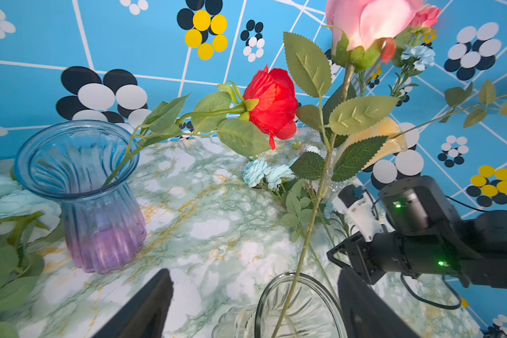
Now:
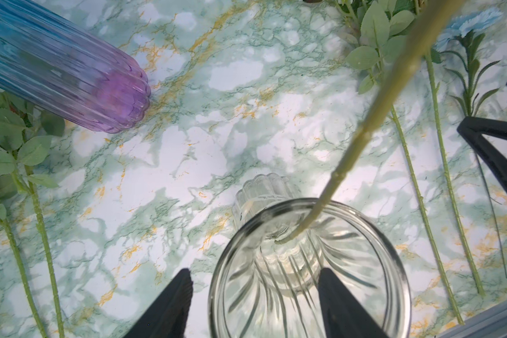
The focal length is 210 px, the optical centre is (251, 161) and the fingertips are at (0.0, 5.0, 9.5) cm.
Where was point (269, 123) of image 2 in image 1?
[235, 264]
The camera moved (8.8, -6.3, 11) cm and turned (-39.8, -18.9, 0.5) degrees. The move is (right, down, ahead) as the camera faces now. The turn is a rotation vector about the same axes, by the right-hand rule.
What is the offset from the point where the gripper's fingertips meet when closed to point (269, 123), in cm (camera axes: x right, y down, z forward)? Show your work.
Same point in image 1: (235, 264)
Lens distortion: small
Without the rotation = (235, 264) rotated by (39.8, 18.9, -0.5) degrees = (307, 109)
Disparity in x = 307 − 269 = 38 px
Pixels from centre = 307 − 251 = 56 px
Depth = (focal length × move right − pixels from centre × move ahead) / disparity = (210 × 8.8 − 56 × 11) / 38 = (1848 − 616) / 38 = 1232 / 38 = 32.4 cm
Right of the camera ≈ 2.8 cm
Down from the camera ≈ -5.5 cm
From the fingertips = (right, down, depth) − fingertips = (2.8, -5.5, 32.4) − (0.0, 5.0, 9.5) = (2.8, -10.5, 22.9) cm
Is that point where the fingertips would close? no
